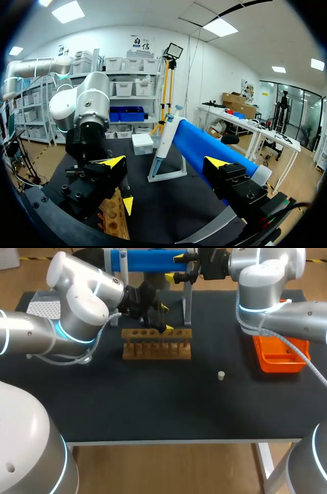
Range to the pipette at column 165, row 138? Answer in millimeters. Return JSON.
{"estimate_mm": 265}
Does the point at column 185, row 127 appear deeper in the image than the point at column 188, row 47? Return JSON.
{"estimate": false}
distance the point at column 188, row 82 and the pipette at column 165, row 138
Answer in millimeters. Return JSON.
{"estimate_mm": 2517}
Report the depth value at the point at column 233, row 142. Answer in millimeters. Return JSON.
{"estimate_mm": 1265}
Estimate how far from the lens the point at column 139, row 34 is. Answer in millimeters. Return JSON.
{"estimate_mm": 1798}
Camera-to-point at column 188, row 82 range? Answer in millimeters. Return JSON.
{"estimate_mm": 2516}
